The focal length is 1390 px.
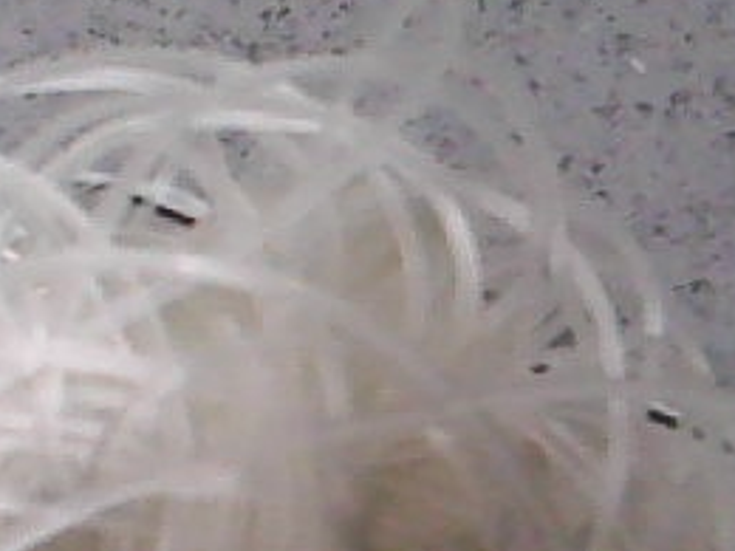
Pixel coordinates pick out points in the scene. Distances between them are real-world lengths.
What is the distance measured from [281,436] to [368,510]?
1.1 cm

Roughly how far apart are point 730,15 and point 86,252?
0.170 metres

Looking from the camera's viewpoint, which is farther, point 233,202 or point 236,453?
point 233,202

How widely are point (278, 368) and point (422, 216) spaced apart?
0.035 metres

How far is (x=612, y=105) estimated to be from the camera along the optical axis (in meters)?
0.251

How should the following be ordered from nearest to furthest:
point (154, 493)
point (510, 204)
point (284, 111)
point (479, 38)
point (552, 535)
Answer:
1. point (154, 493)
2. point (552, 535)
3. point (284, 111)
4. point (510, 204)
5. point (479, 38)

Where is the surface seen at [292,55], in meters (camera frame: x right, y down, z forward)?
(-0.013, -0.039, 0.249)

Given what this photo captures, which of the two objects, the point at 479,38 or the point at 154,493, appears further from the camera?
the point at 479,38

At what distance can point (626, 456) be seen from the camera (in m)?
0.142

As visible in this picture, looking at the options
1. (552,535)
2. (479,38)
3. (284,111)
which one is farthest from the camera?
(479,38)

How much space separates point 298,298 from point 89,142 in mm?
101

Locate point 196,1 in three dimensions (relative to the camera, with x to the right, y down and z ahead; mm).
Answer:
(-31, -49, 252)

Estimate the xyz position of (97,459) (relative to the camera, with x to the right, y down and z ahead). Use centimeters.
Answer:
(-2.2, 1.5, 11.1)

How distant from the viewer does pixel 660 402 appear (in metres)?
0.225

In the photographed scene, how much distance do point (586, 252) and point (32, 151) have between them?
0.096 meters

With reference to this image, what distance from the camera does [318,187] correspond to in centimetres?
13.9

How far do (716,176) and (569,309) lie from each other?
0.128ft

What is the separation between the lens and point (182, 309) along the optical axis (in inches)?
4.64

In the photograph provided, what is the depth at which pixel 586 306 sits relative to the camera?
0.730 ft

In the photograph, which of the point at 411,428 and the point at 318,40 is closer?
the point at 411,428

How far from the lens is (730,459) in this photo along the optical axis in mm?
195

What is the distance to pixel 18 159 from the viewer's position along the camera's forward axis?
0.779 feet

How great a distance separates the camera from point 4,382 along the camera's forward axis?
0.387 feet
